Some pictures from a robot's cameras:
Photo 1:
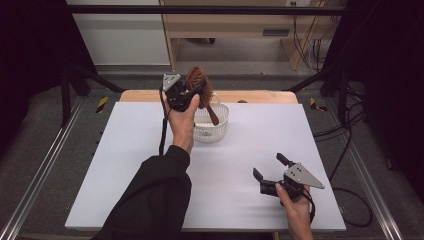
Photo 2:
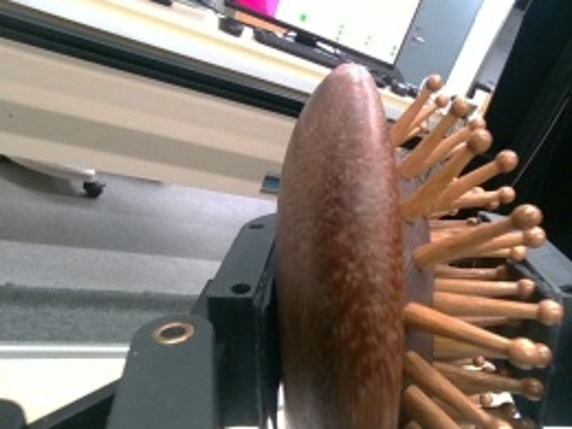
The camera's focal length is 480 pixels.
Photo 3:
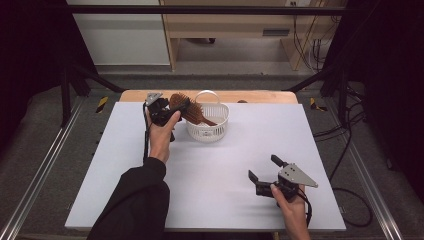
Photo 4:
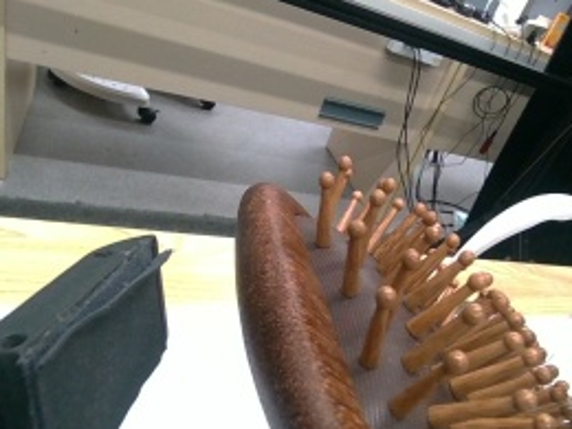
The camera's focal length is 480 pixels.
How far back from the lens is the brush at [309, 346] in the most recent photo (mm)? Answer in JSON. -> {"value_mm": 62}
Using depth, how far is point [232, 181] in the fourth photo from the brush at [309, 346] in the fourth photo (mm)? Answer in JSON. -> {"value_mm": 1598}
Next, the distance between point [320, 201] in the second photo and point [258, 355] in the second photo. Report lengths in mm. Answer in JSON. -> {"value_mm": 28}
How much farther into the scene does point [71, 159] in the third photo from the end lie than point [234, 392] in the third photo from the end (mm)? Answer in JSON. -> {"value_mm": 1181}
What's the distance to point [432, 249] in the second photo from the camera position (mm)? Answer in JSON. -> {"value_mm": 86}
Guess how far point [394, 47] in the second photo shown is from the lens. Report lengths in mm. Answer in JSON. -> {"value_mm": 1655}
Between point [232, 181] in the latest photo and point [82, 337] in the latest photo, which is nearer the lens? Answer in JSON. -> {"value": "point [82, 337] in the latest photo"}
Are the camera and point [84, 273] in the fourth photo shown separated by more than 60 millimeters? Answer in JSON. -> {"value": true}
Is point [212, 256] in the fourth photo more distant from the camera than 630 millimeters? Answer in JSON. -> {"value": false}
